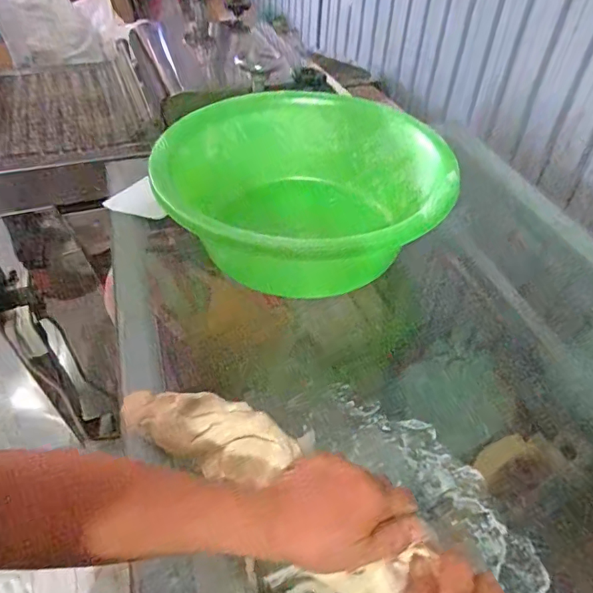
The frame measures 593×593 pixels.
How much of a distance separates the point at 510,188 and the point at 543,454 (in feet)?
1.90

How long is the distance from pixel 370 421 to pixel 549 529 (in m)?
0.67

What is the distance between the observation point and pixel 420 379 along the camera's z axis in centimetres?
117.1

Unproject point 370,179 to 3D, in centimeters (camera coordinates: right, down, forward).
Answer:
(11.8, -18.8, 78.0)

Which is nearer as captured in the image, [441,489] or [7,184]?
[441,489]

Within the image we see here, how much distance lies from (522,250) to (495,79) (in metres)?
0.42

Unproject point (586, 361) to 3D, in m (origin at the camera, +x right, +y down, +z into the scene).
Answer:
(0.576, 0.129, 0.966)

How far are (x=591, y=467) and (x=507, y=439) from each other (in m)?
0.15

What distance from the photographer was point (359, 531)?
1.152ft

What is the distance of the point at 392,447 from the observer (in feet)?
1.57

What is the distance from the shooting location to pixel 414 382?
3.845 feet

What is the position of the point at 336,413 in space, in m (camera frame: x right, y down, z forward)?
(0.042, 0.121, 0.504)

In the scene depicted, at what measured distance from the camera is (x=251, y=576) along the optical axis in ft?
1.30

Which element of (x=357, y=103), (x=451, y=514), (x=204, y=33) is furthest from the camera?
(x=204, y=33)

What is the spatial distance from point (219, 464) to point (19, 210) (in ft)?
2.41

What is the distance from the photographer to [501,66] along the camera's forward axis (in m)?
1.15

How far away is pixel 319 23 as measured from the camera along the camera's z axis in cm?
198.8

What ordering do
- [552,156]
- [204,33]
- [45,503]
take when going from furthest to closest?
[204,33]
[552,156]
[45,503]

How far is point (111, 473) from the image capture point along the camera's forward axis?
0.33m

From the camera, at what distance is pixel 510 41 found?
3.628ft

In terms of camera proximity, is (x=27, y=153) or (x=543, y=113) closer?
(x=27, y=153)

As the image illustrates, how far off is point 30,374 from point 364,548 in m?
0.97

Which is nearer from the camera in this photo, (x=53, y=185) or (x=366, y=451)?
(x=366, y=451)
